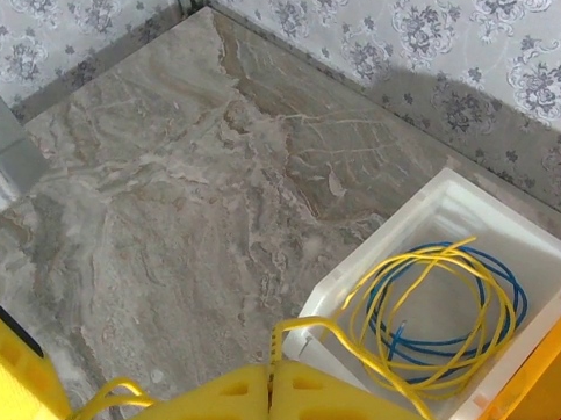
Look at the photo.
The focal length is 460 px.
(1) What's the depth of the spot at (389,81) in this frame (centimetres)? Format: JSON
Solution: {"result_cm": 48.2}
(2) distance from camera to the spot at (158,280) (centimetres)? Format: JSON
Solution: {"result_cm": 40.9}
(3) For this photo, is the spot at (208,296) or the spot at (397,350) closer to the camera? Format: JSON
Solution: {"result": "spot at (397,350)"}
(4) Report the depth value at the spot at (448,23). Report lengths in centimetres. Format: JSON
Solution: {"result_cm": 38.4}
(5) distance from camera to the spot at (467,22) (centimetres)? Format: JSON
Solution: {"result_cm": 37.1}
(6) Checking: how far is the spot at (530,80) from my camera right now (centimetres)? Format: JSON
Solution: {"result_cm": 36.4}
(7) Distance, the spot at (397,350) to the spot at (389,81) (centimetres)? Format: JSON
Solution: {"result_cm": 28.2}
